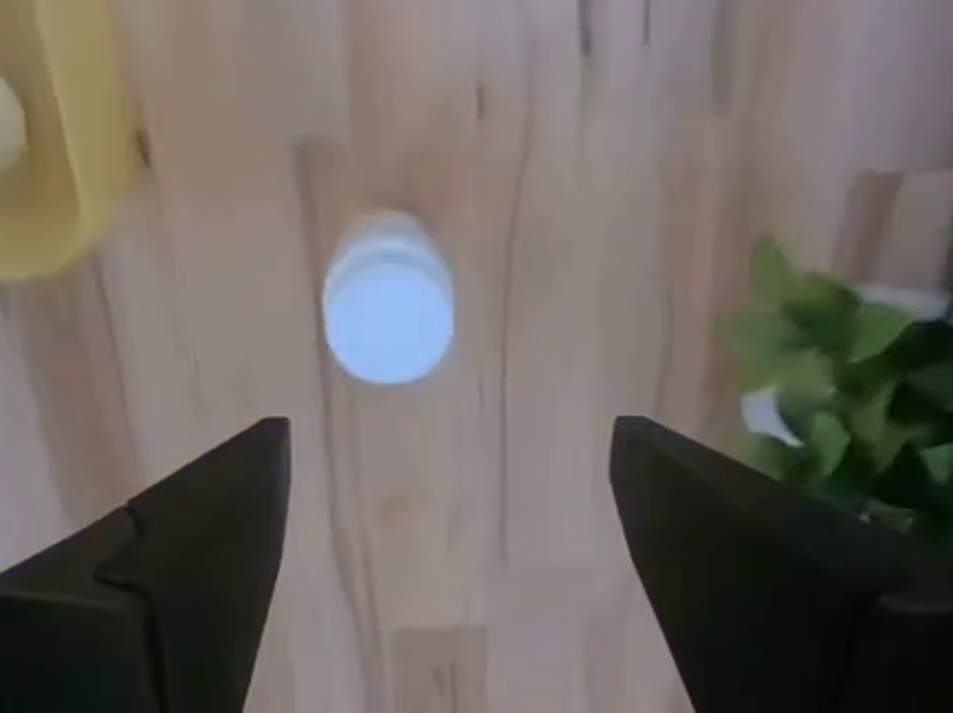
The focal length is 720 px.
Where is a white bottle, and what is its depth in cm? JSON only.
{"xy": [390, 302], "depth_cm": 19.4}
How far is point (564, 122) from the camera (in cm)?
24.7
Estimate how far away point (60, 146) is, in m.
0.246
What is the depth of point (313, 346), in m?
0.272
